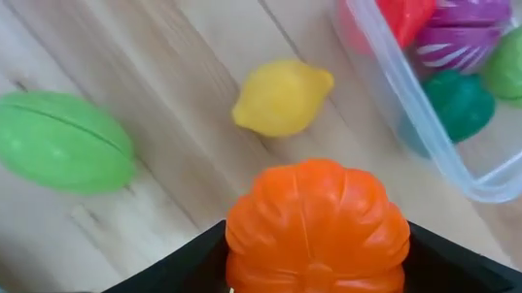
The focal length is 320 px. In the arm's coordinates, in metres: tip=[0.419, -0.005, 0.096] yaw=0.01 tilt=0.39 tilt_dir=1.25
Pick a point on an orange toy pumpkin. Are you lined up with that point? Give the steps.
Orange toy pumpkin: at (317, 233)
Going straight down, the gripper lands at: (309, 232)
Offset right in the picture ≈ -0.006 m, after correcting for the viewing angle (in raw pixels, the point is right of the landing spot)
Offset up in the picture ≈ 0.005 m
Picture right, in the arm's axes = (cos(yaw), sin(yaw)) = (cos(0.01), sin(0.01)) = (1.000, 0.010)
Picture up, in the arm's axes = (-sin(yaw), cos(yaw)) = (-0.010, 1.000)
Move = offset right × picture right + offset up × picture up = -0.006 × (1.000, 0.010) + 0.005 × (-0.010, 1.000) = (-0.006, 0.005) m
Goal = tip + move = (0.419, -0.005) + (-0.006, 0.005) = (0.413, 0.000) m
Length of the move = √((-0.006)² + 0.005²) = 0.008 m
Lined up (within 0.02 m)? 0.008 < 0.02, so yes
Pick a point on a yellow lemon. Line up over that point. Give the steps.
Yellow lemon: at (287, 87)
Going straight down, the gripper lands at: (309, 232)
Offset right in the picture ≈ 0.001 m
Offset up in the picture ≈ 0.068 m
Picture right, in the arm's axes = (cos(yaw), sin(yaw)) = (cos(0.01), sin(0.01)) = (1.000, 0.010)
Picture up, in the arm's axes = (-sin(yaw), cos(yaw)) = (-0.010, 1.000)
Move = offset right × picture right + offset up × picture up = 0.001 × (1.000, 0.010) + 0.068 × (-0.010, 1.000) = (0.000, 0.068) m
Goal = tip + move = (0.419, -0.005) + (0.000, 0.068) = (0.419, 0.063) m
Length of the move = √(0.000² + 0.068²) = 0.068 m
Lined up before moving (within 0.02 m)? 0.068 ≥ 0.02, so no
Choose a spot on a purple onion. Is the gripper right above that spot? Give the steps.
Purple onion: at (455, 48)
Going straight down, the gripper lands at: (309, 232)
Offset right in the picture ≈ 0.102 m
Offset up in the picture ≈ 0.097 m
Picture right, in the arm's axes = (cos(yaw), sin(yaw)) = (cos(0.01), sin(0.01)) = (1.000, 0.010)
Picture up, in the arm's axes = (-sin(yaw), cos(yaw)) = (-0.010, 1.000)
Move = offset right × picture right + offset up × picture up = 0.102 × (1.000, 0.010) + 0.097 × (-0.010, 1.000) = (0.101, 0.098) m
Goal = tip + move = (0.419, -0.005) + (0.101, 0.098) = (0.520, 0.093) m
Length of the move = √(0.101² + 0.098²) = 0.141 m
Lined up (within 0.02 m)? 0.141 ≥ 0.02, so no
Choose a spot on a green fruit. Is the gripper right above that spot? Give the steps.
Green fruit: at (57, 141)
Going straight down, the gripper lands at: (309, 232)
Offset right in the picture ≈ -0.108 m
Offset up in the picture ≈ 0.037 m
Picture right, in the arm's axes = (cos(yaw), sin(yaw)) = (cos(0.01), sin(0.01)) = (1.000, 0.010)
Picture up, in the arm's axes = (-sin(yaw), cos(yaw)) = (-0.010, 1.000)
Move = offset right × picture right + offset up × picture up = -0.108 × (1.000, 0.010) + 0.037 × (-0.010, 1.000) = (-0.108, 0.036) m
Goal = tip + move = (0.419, -0.005) + (-0.108, 0.036) = (0.311, 0.031) m
Length of the move = √((-0.108)² + 0.036²) = 0.114 m
Lined up (within 0.02 m)? 0.114 ≥ 0.02, so no
